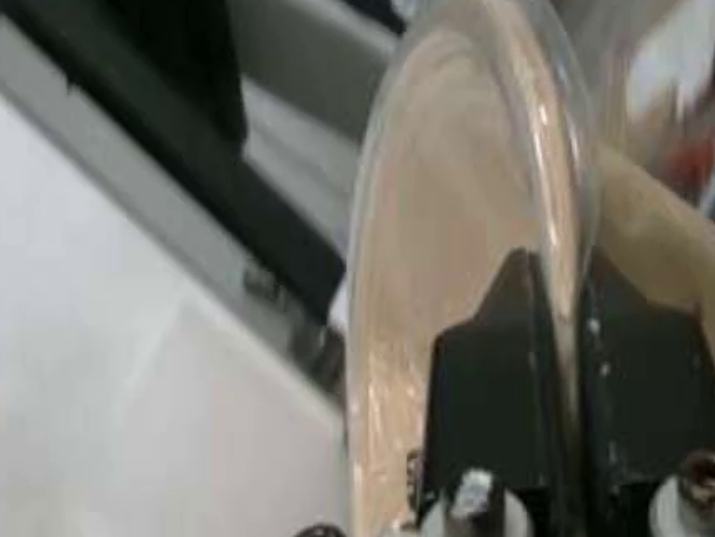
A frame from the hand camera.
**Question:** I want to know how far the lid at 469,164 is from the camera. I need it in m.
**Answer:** Roughly 0.192 m.

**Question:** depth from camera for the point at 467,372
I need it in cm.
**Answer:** Roughly 11.5 cm.

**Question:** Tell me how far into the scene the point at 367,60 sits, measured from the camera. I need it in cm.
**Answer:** Roughly 129.8 cm.

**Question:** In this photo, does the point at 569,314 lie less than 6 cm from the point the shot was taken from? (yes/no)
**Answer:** No.

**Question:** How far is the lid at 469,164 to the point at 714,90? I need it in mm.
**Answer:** Roughly 236 mm.

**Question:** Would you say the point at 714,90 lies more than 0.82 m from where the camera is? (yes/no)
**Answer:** No.

